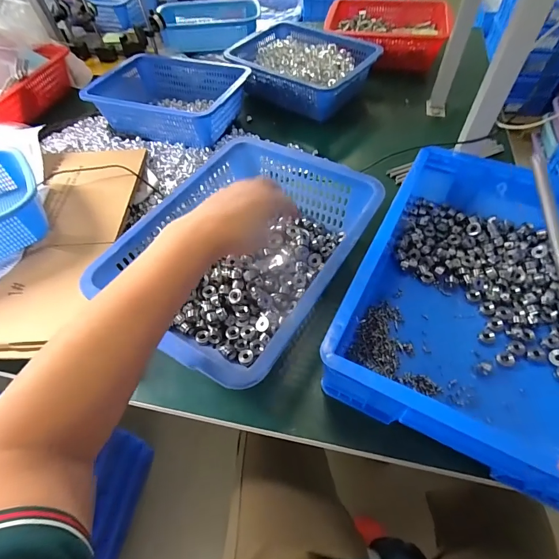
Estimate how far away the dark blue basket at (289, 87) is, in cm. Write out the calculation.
Endpoints: (233, 45), (357, 93)
Physical size ≈ 32.2 cm
Size in pixels = √((357 - 233)² + (93 - 45)²) = 133 px
Focal length ≈ 350 px
Distance from the camera = focal length · physical size / size in pixels = 350 · 32.2 / 133 = 84.7 cm
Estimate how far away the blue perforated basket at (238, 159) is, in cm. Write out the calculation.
Endpoints: (295, 149), (160, 350)
Physical size ≈ 34.8 cm
Size in pixels = √((295 - 160)² + (350 - 149)²) = 242 px
Distance from the camera = focal length · physical size / size in pixels = 350 · 34.8 / 242 = 50.3 cm
